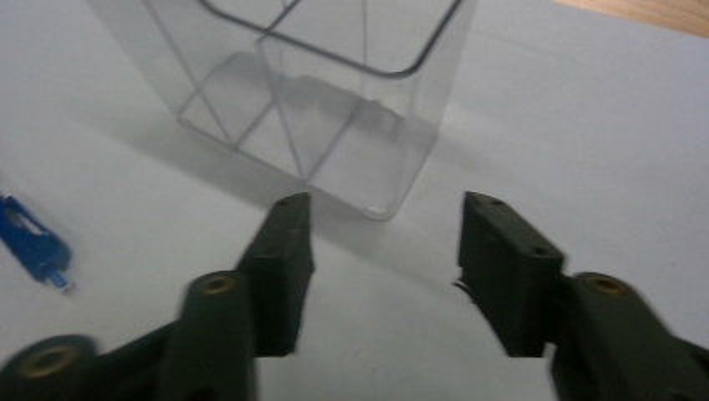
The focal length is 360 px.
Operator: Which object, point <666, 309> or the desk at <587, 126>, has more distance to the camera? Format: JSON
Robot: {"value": "desk at <587, 126>"}
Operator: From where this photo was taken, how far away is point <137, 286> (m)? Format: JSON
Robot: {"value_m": 0.151}
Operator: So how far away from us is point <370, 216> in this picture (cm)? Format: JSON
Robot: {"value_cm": 16.0}
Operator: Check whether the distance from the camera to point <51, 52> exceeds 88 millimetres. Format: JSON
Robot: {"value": true}
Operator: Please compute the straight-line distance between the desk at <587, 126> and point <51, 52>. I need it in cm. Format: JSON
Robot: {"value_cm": 30.4}
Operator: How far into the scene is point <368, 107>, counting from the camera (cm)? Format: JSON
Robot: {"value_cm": 9.8}
